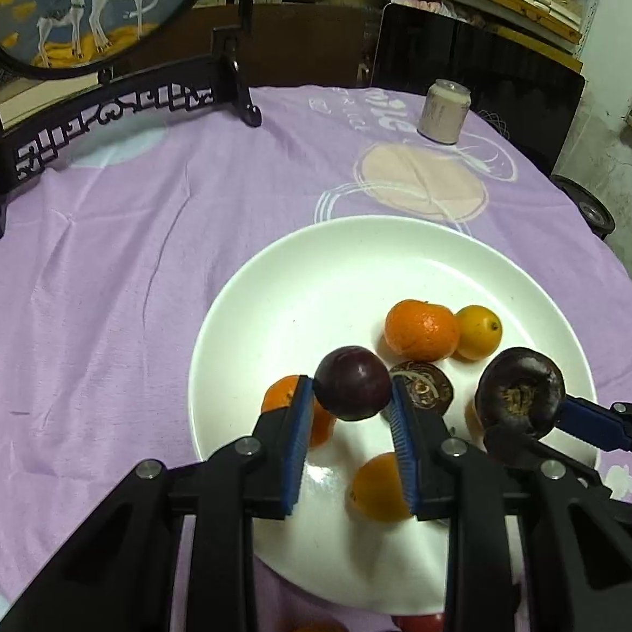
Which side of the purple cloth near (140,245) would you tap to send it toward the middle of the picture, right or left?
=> left
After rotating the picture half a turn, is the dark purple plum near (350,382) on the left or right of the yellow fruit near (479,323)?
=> right
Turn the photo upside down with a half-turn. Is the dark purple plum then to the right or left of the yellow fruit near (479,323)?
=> right
